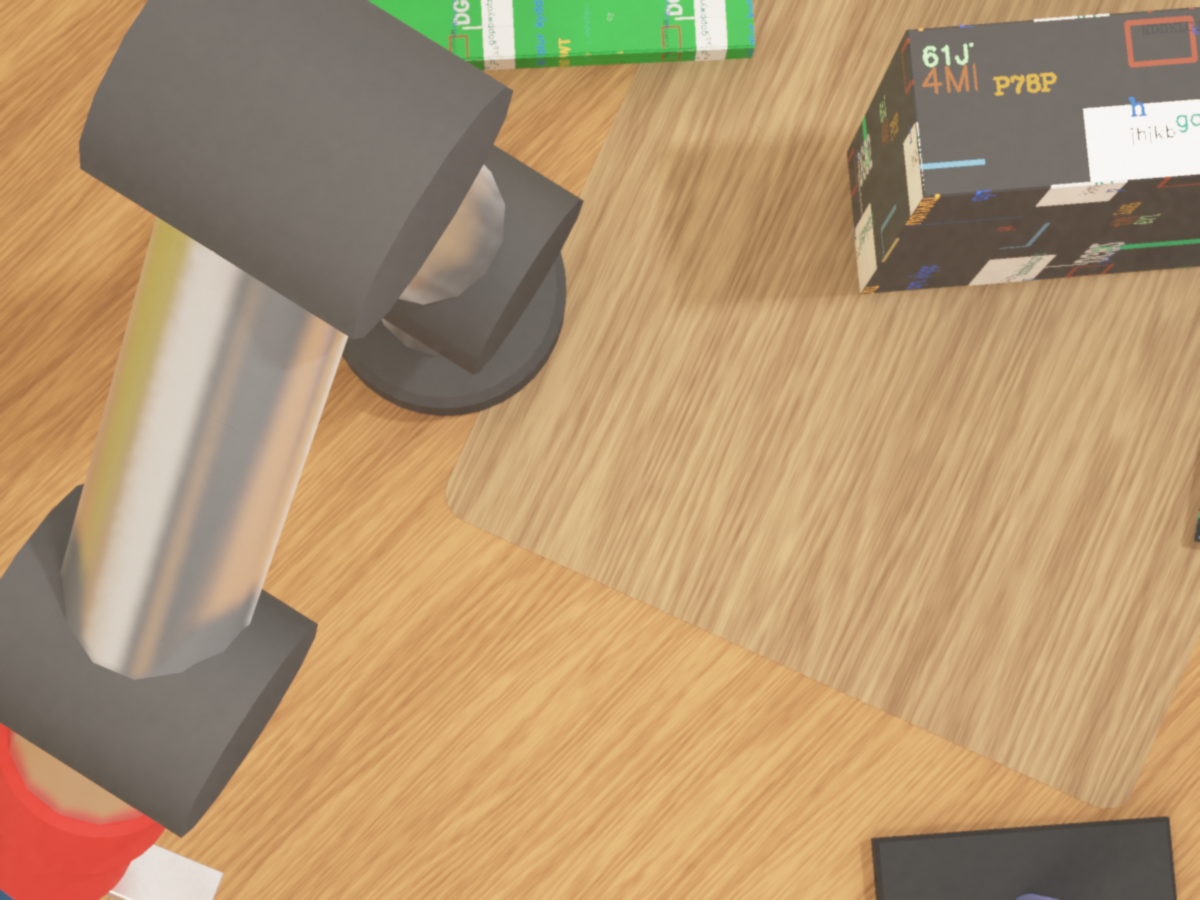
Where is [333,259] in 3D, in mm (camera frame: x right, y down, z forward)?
(-66, -47, 744)

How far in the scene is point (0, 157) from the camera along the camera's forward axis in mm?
1275

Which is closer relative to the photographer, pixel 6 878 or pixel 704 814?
pixel 6 878

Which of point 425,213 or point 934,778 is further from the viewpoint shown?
point 934,778

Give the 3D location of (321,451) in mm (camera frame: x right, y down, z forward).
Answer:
(-117, 1, 1264)

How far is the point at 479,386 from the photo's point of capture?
123.2 centimetres

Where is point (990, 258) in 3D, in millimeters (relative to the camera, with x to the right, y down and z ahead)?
(158, -77, 1211)

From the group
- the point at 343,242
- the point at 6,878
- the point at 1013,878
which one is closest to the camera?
the point at 343,242

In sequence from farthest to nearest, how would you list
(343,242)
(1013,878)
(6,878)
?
(1013,878) → (6,878) → (343,242)

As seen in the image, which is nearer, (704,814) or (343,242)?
(343,242)

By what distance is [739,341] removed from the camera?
1.272m

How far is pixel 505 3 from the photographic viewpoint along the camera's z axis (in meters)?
1.266

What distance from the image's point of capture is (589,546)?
126.1 cm

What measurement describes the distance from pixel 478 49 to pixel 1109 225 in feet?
0.926

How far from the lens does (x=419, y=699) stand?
4.110 ft

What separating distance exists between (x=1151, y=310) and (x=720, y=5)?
225 mm

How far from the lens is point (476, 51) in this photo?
1.264m

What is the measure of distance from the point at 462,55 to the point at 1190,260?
1.044ft

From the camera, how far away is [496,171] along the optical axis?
108.4 cm

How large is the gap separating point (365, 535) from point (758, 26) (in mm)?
276

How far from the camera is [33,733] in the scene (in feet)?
2.955

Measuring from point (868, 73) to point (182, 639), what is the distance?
524 mm

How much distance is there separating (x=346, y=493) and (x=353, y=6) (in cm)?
52.4
